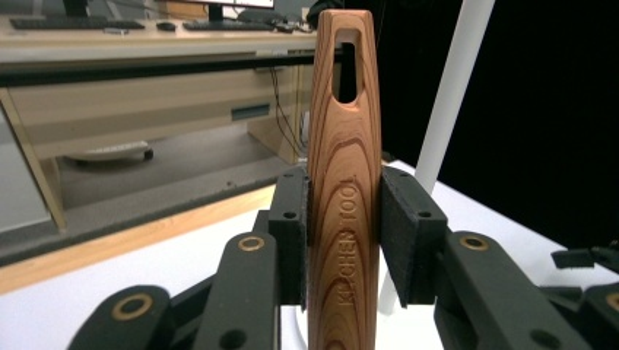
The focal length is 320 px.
Query: Report the depth value at the thin pole located at (451, 94).
1) 0.881 m
2) 0.449 m
3) 0.229 m
Result: 3) 0.229 m
Query: which is deeper the spot at (181, 72) or the spot at (27, 323)
1) the spot at (27, 323)
2) the spot at (181, 72)
Result: 2) the spot at (181, 72)
Query: Is the wooden handle located at (345, 190) more than 0.2 m from where the picture was taken?
1) No
2) Yes
Result: 1) No
Query: Compare the spot at (266, 158) with the spot at (323, 320): which one is closer to the camera?
1) the spot at (323, 320)
2) the spot at (266, 158)
Result: 1) the spot at (323, 320)
Query: Find which of the spot at (75, 231) and the spot at (326, 148) lies farther from the camera.
1) the spot at (75, 231)
2) the spot at (326, 148)
Result: 1) the spot at (75, 231)
Query: Find the depth of the spot at (463, 127).
1) 1.260 m
2) 2.093 m
3) 0.456 m
4) 0.758 m
Result: 1) 1.260 m
